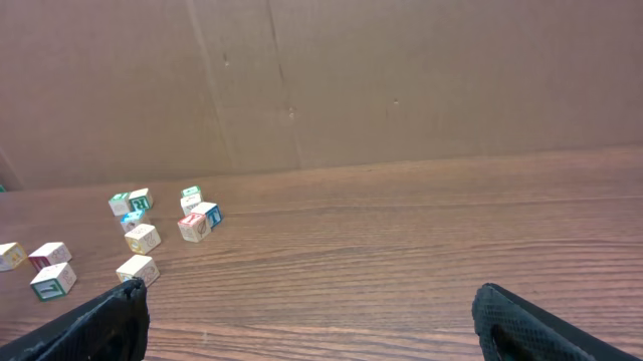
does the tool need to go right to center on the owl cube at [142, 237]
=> No.
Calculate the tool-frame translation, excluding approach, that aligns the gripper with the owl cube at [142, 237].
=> Left 24.9 centimetres / down 19.1 centimetres.
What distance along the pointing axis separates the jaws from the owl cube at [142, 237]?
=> Approx. 30.6 centimetres.
